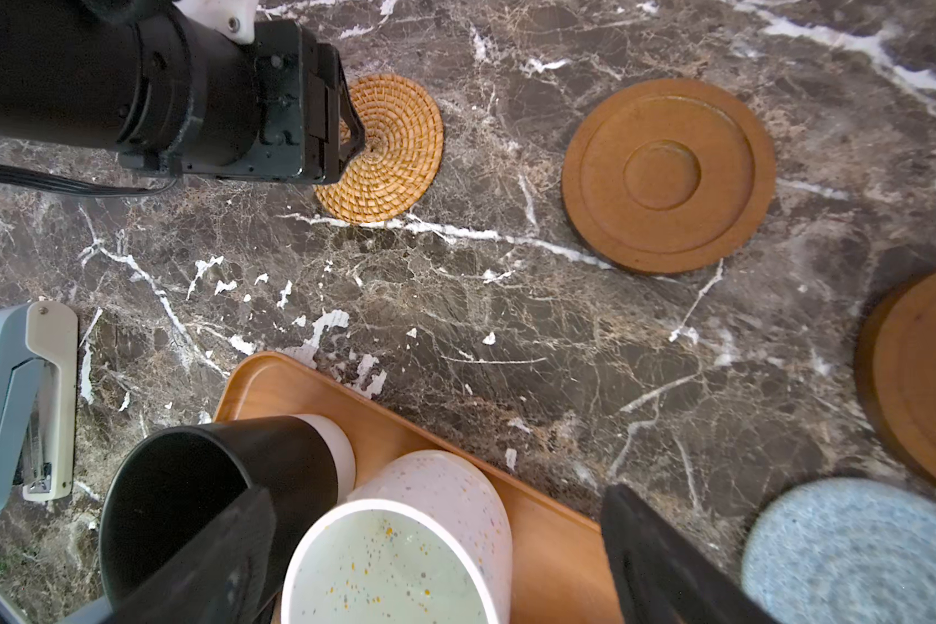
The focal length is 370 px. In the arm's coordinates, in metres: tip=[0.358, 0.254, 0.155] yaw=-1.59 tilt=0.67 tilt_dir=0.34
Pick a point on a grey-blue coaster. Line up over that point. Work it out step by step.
Grey-blue coaster: at (856, 553)
Where the gripper would land: (492, 416)
Error right in the picture ≈ 0.173 m
Error up in the picture ≈ -0.053 m
Picture right, in the arm's axes = (cos(yaw), sin(yaw)) = (cos(-1.59), sin(-1.59)) = (-0.019, -1.000)
Picture up, in the arm's axes = (-sin(yaw), cos(yaw)) = (1.000, -0.019)
Move = error right × picture right + error up × picture up = 0.173 × (-0.019, -1.000) + (-0.053) × (1.000, -0.019) = (-0.056, -0.172) m
Goal = tip + move = (0.358, 0.254) + (-0.056, -0.172) = (0.302, 0.082) m
Distance to move = √((-0.056)² + (-0.172)²) = 0.181 m
Lined up already (within 0.02 m)? 0.181 ≥ 0.02, so no
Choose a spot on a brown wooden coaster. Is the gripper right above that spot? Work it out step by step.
Brown wooden coaster: at (671, 163)
Where the gripper would land: (492, 416)
Error right in the picture ≈ 0.109 m
Error up in the picture ≈ 0.139 m
Picture right, in the arm's axes = (cos(yaw), sin(yaw)) = (cos(-1.59), sin(-1.59)) = (-0.019, -1.000)
Picture up, in the arm's axes = (-sin(yaw), cos(yaw)) = (1.000, -0.019)
Move = error right × picture right + error up × picture up = 0.109 × (-0.019, -1.000) + 0.139 × (1.000, -0.019) = (0.137, -0.112) m
Goal = tip + move = (0.358, 0.254) + (0.137, -0.112) = (0.495, 0.142) m
Distance to move = √(0.137² + (-0.112)²) = 0.177 m
Lined up (within 0.02 m)? 0.177 ≥ 0.02, so no
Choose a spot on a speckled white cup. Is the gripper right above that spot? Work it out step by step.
Speckled white cup: at (406, 555)
Where the gripper would land: (492, 416)
Error right in the picture ≈ -0.052 m
Error up in the picture ≈ -0.075 m
Picture right, in the arm's axes = (cos(yaw), sin(yaw)) = (cos(-1.59), sin(-1.59)) = (-0.019, -1.000)
Picture up, in the arm's axes = (-sin(yaw), cos(yaw)) = (1.000, -0.019)
Move = error right × picture right + error up × picture up = -0.052 × (-0.019, -1.000) + (-0.075) × (1.000, -0.019) = (-0.074, 0.053) m
Goal = tip + move = (0.358, 0.254) + (-0.074, 0.053) = (0.284, 0.307) m
Distance to move = √((-0.074)² + 0.053²) = 0.091 m
Lined up (within 0.02 m)? 0.091 ≥ 0.02, so no
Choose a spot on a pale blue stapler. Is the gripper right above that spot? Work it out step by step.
Pale blue stapler: at (11, 426)
Where the gripper would land: (492, 416)
Error right in the picture ≈ -0.358 m
Error up in the picture ≈ -0.014 m
Picture right, in the arm's axes = (cos(yaw), sin(yaw)) = (cos(-1.59), sin(-1.59)) = (-0.019, -1.000)
Picture up, in the arm's axes = (-sin(yaw), cos(yaw)) = (1.000, -0.019)
Move = error right × picture right + error up × picture up = -0.358 × (-0.019, -1.000) + (-0.014) × (1.000, -0.019) = (-0.007, 0.358) m
Goal = tip + move = (0.358, 0.254) + (-0.007, 0.358) = (0.351, 0.612) m
Distance to move = √((-0.007)² + 0.358²) = 0.358 m
Lined up (within 0.02 m)? 0.358 ≥ 0.02, so no
